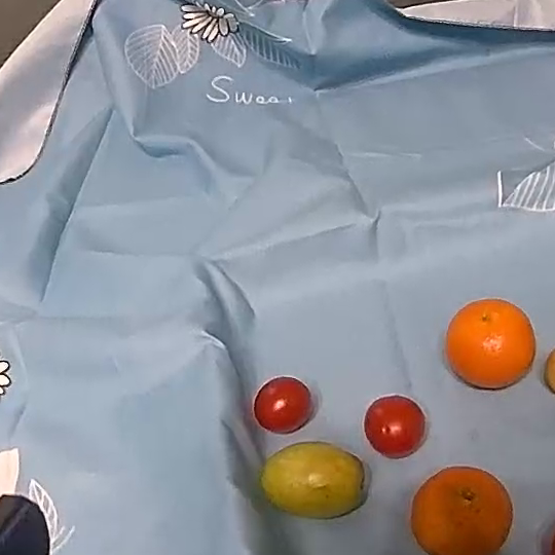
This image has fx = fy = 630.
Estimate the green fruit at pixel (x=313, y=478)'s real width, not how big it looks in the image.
Close to 4.5 centimetres.
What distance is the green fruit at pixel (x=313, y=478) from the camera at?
Roughly 26.2 centimetres from the viewpoint.
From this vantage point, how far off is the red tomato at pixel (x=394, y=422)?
Estimated at 28.7 centimetres.
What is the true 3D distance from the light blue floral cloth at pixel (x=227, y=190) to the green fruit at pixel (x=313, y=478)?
About 27.3 centimetres apart.
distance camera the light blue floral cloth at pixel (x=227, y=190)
It's about 46.8 centimetres away.
